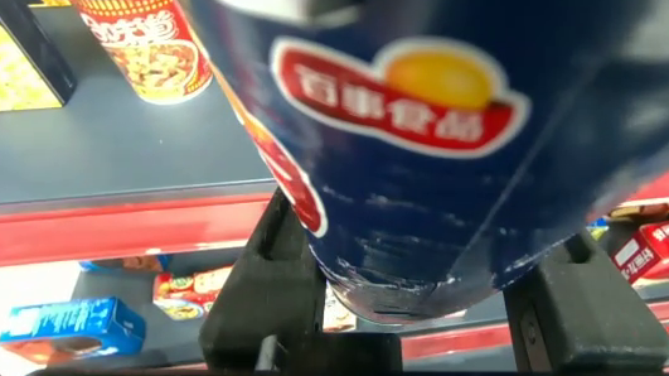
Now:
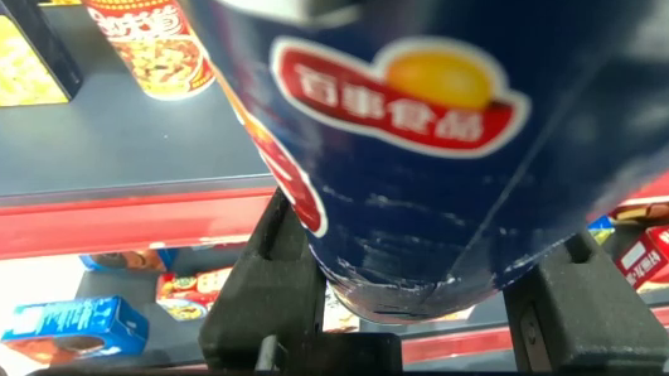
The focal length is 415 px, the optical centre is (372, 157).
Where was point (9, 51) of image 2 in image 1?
[1, 56]
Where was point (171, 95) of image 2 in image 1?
[167, 99]
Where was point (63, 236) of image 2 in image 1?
[59, 243]
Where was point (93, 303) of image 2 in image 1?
[90, 304]
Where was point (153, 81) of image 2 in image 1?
[147, 85]
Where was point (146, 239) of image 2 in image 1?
[143, 245]
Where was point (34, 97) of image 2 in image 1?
[27, 102]
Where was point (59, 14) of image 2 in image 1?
[51, 17]
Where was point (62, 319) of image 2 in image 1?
[58, 321]
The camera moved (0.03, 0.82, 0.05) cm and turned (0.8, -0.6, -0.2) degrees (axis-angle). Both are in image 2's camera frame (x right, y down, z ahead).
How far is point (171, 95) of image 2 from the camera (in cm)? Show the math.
Same point in image 1: (167, 99)
Lens distortion: small
With the camera's turn undone = (167, 99) rotated by (-0.8, 0.6, 0.2) degrees = (173, 104)
Shift in y = 104 − 95 = 9 px, too small to triangulate
Estimated depth ≈ 34.8 cm
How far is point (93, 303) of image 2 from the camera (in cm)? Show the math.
Same point in image 1: (90, 304)
Lens distortion: small
With the camera's turn undone = (90, 304) rotated by (-0.8, 0.6, 0.2) degrees = (94, 309)
Shift in y = 309 − 303 = 6 px, too small to triangulate
Estimated depth ≈ 56.2 cm
